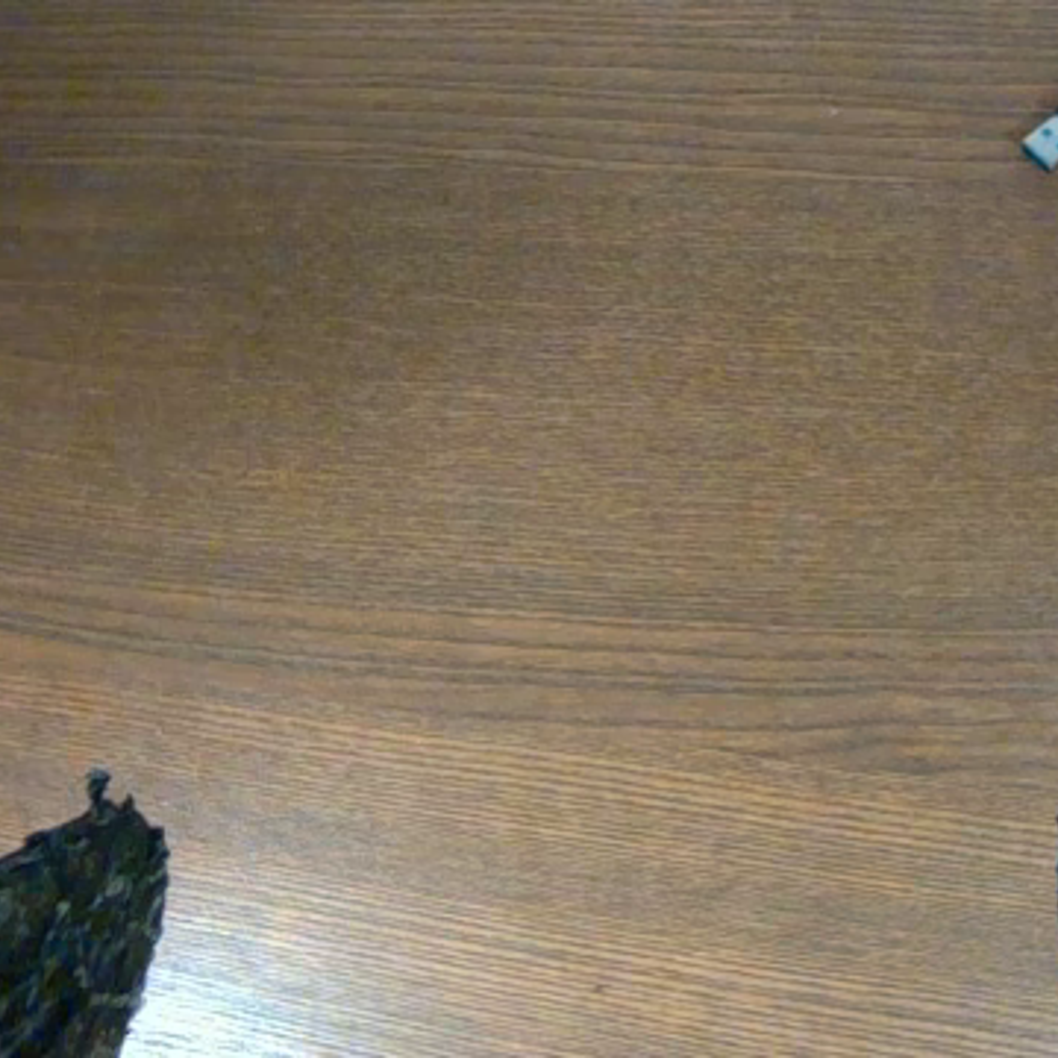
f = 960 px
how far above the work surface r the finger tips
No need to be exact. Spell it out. Seventeen centimetres.
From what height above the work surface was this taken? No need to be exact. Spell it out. Twenty-seven centimetres.
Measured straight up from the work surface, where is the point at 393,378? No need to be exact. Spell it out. Zero centimetres.
